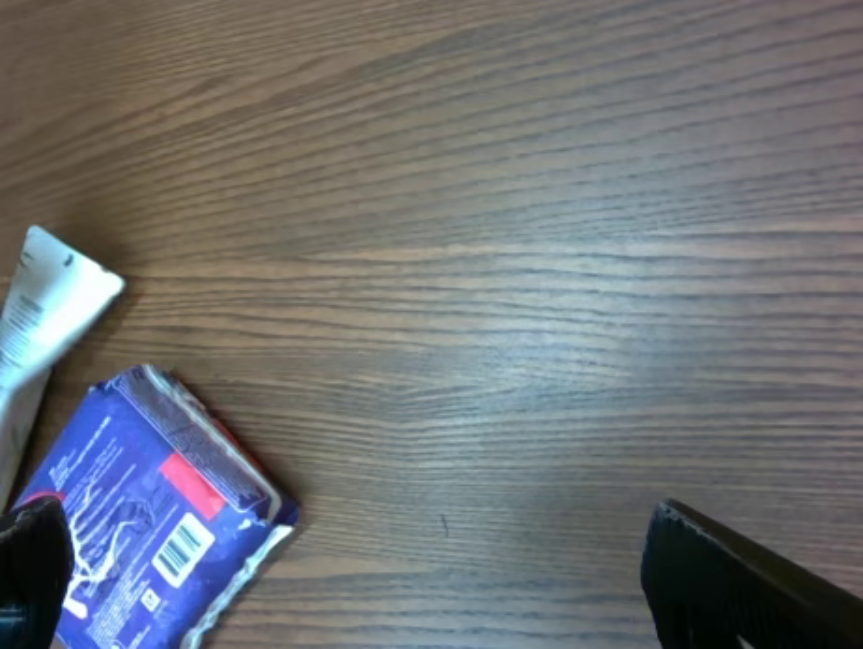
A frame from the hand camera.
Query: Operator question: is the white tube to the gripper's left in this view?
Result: Yep.
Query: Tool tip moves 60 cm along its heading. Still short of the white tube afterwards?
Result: Nope.
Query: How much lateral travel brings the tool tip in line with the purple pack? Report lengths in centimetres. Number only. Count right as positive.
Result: -8.4
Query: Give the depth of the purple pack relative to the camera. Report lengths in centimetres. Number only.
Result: 29.5
